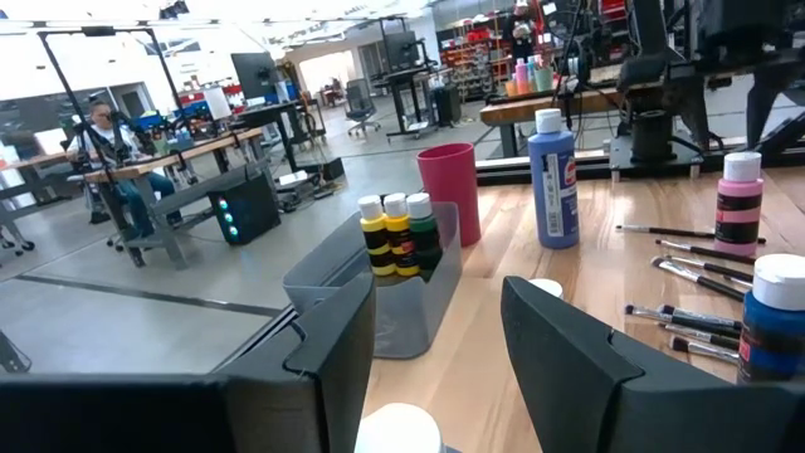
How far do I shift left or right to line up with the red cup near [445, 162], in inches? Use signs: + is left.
-1.5
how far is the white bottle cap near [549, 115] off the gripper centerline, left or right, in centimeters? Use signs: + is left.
-15.1
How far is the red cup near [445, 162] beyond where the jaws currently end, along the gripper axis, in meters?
0.410
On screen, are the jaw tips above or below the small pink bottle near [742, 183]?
below
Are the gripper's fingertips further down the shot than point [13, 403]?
no
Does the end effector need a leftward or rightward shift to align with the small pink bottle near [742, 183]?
right
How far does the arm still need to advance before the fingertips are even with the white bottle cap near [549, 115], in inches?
15.0
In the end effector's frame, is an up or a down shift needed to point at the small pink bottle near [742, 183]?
down
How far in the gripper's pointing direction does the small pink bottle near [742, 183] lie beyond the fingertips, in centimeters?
27.3
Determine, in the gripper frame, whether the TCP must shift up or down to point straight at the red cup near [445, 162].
down
